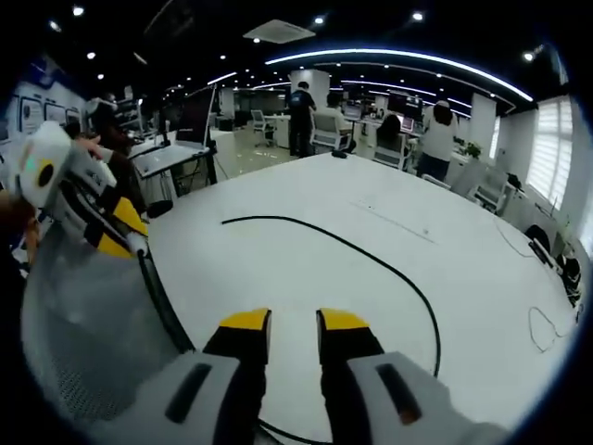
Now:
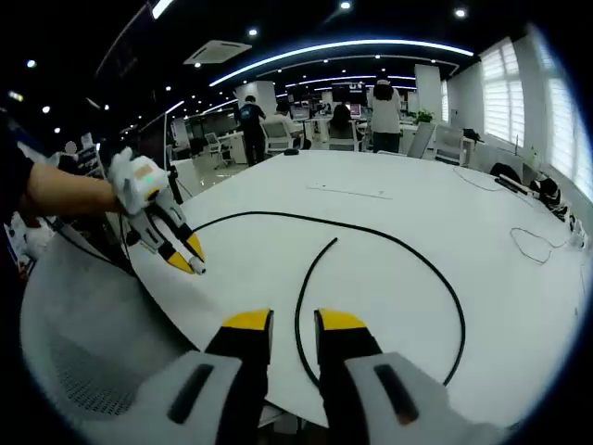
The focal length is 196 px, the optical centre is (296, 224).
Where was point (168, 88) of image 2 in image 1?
[222, 57]
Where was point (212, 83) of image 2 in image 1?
[268, 62]
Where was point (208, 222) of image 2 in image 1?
[238, 217]
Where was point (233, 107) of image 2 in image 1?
[285, 89]
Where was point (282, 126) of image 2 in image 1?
[333, 122]
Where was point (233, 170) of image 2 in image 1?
[274, 152]
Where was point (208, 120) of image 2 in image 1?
[258, 96]
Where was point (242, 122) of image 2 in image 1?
[291, 107]
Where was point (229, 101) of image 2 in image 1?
[282, 82]
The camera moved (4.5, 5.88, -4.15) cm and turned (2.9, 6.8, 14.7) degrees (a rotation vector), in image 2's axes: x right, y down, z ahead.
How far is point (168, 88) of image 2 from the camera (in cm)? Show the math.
In image 1: (222, 57)
Lens distortion: too large to triangulate
Estimated depth: about 395.1 cm
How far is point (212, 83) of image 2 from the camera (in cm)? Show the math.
In image 1: (268, 62)
Lens distortion: too large to triangulate
Estimated depth: about 472.6 cm
